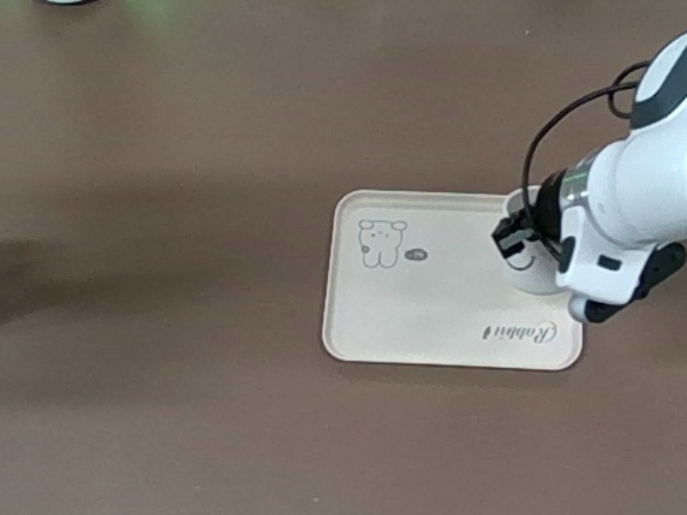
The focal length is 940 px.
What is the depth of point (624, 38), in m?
1.25
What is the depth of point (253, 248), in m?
1.15
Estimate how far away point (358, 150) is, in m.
1.20
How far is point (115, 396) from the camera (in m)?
1.09
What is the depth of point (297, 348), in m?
1.11
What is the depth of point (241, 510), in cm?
104.4
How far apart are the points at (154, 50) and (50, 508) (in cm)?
60.5
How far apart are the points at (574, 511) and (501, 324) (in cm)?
23.0
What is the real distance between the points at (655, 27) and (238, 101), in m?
0.56
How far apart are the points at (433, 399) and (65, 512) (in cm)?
42.9
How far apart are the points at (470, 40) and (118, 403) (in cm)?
63.8
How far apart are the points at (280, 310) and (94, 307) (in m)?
0.23
